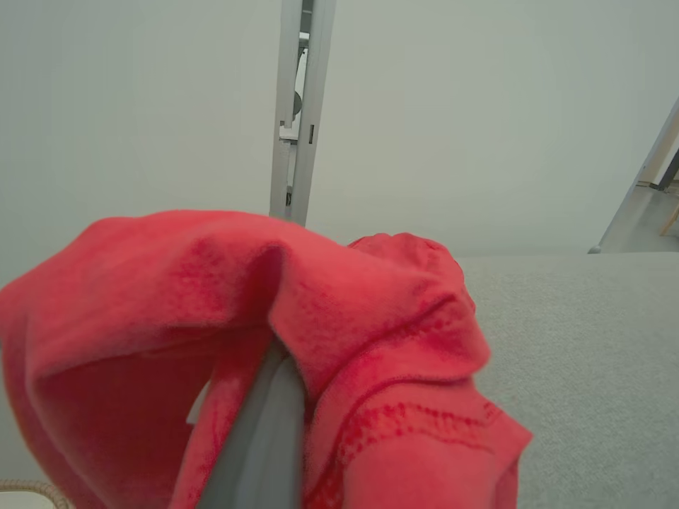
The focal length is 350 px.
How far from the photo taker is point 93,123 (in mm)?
557

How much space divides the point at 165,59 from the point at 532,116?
28.95 inches

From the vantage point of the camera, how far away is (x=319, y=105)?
659mm

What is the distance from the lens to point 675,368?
0.36 meters

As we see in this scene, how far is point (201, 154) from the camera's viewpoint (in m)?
0.63

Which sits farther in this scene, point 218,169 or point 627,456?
point 218,169

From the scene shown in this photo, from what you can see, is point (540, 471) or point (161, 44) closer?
point (540, 471)

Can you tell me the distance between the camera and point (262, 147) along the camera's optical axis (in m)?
0.66

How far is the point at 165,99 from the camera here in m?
0.58

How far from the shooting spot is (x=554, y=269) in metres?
0.56

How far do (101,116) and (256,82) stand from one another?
26.4 centimetres

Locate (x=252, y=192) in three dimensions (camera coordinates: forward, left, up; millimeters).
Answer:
(691, 175, 124)

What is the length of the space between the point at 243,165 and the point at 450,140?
43.1 centimetres

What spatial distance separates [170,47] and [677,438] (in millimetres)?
773

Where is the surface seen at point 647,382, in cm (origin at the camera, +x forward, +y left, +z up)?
(33.3, -29.7, -12.4)

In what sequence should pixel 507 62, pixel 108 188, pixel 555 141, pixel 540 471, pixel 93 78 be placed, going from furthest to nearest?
1. pixel 555 141
2. pixel 507 62
3. pixel 108 188
4. pixel 93 78
5. pixel 540 471

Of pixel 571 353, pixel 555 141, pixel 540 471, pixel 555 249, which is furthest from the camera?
pixel 555 249

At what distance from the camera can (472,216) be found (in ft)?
2.86

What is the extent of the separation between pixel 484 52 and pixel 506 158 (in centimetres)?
23.3

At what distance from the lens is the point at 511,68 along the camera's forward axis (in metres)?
0.73

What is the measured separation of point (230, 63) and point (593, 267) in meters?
0.69

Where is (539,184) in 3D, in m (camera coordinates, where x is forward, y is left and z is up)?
(0.886, -0.485, 0.169)

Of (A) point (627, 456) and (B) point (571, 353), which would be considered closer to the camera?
(A) point (627, 456)
